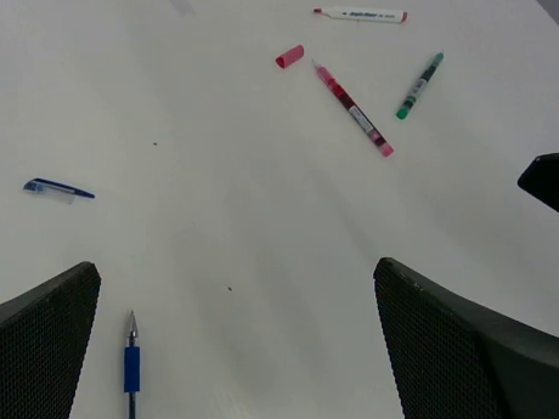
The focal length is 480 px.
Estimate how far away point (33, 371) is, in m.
0.10
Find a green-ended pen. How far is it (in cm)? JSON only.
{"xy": [421, 84], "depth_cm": 49.6}
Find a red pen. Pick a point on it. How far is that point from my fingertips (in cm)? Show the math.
Where the fingertips would meet: pixel (232, 270), depth ~ 14.9 cm
Red pen: pixel (323, 74), depth ~ 47.5 cm
Ahead = object depth - fingertip depth = 47.5 - 14.9 = 32.6 cm
Right of the fingertips ~ 8.7 cm
Down from the fingertips ~ -15.5 cm
Straight-line distance = sqrt(ahead**2 + right**2 + down**2) = sqrt(32.6**2 + 8.7**2 + (-15.5)**2) = 37.1 cm
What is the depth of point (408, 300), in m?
0.12
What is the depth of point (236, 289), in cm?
36.1
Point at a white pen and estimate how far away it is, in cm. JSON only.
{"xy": [354, 13], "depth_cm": 52.6}
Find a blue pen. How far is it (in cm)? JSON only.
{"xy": [131, 343], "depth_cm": 32.5}
